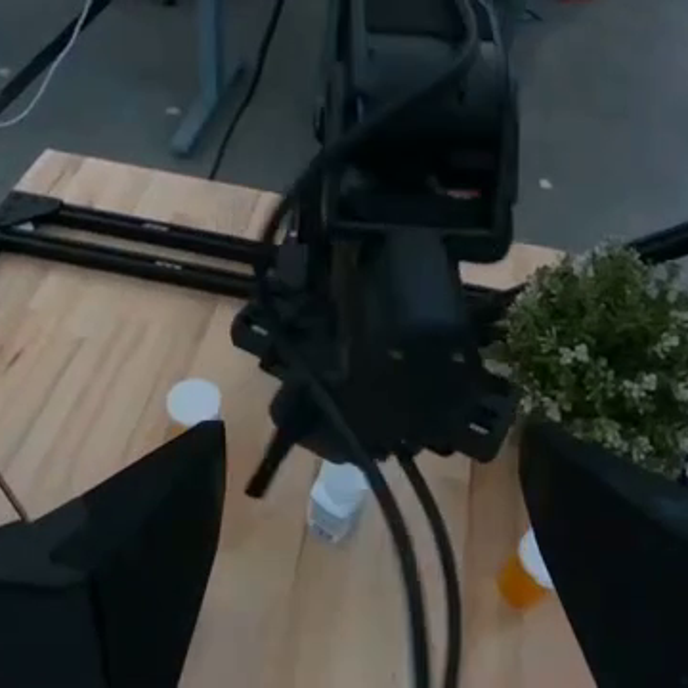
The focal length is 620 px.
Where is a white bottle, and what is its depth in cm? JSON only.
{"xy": [339, 488], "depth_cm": 45.4}
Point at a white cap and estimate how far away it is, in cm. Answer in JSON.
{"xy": [195, 400], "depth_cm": 50.7}
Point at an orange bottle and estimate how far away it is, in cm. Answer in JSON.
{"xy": [526, 583], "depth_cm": 46.7}
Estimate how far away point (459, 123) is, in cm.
24.2
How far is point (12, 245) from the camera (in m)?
0.68
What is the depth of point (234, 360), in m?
0.62
